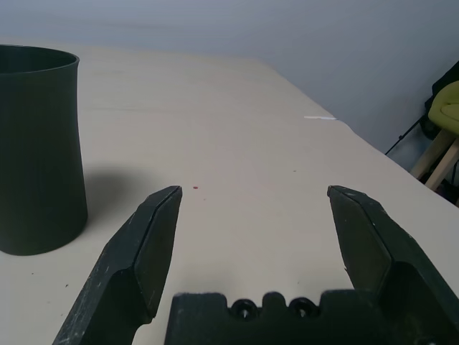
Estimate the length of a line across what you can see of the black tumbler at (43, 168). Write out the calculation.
True span ≈ 13.1 cm
Endpoints: (43, 48), (43, 251)
Span in pixels = 251 - 48 = 203 px
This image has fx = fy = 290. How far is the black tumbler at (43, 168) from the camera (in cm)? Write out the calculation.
Distance = focal length · true span / span in pixels = 290 · 13.1 / 203 = 18.7 cm
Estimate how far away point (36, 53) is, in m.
0.183
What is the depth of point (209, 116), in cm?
43.6
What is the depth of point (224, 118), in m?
0.437
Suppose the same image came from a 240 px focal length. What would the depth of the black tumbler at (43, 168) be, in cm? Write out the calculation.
Distance = focal length · true span / span in pixels = 240 · 13.1 / 203 = 15.5 cm
